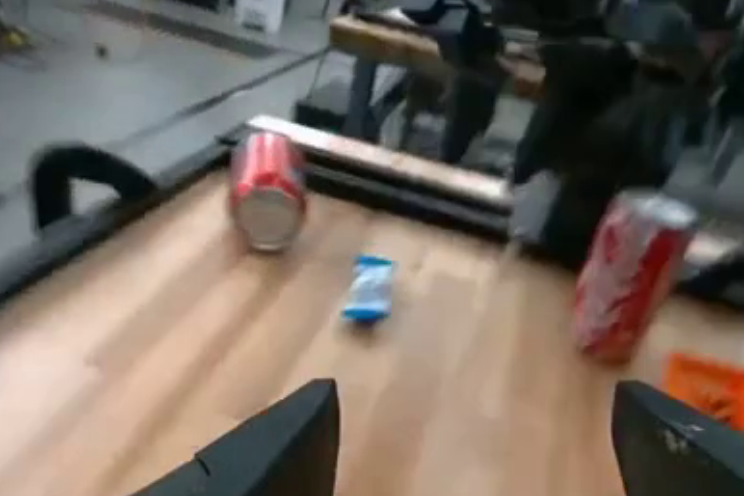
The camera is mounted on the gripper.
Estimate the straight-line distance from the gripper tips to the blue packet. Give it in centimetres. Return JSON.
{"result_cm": 35.7}
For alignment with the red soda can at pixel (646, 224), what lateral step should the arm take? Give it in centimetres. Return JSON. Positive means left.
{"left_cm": -14.2}
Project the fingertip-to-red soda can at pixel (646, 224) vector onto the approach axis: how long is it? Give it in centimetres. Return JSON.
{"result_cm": 32.9}
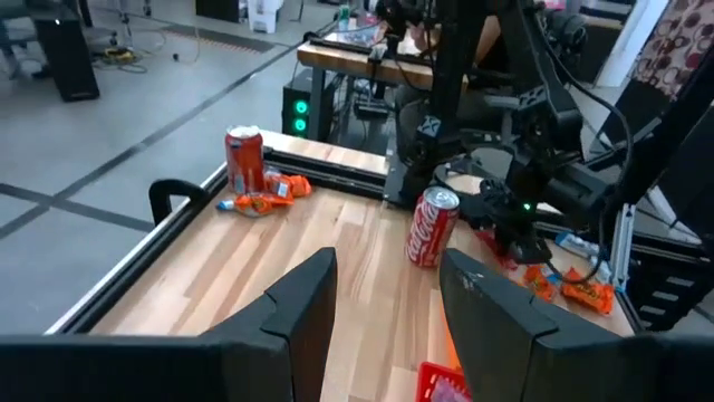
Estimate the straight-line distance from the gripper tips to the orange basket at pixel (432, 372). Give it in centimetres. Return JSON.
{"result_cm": 34.1}
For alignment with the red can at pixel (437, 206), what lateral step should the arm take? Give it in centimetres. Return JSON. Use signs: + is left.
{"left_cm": -10.4}
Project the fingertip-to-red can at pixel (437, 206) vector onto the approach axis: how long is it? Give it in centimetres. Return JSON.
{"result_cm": 40.3}
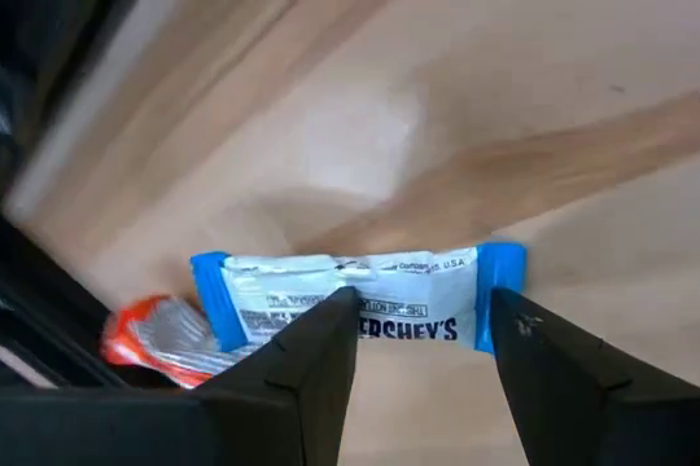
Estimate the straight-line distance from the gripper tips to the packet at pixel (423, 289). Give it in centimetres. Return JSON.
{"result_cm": 0.9}
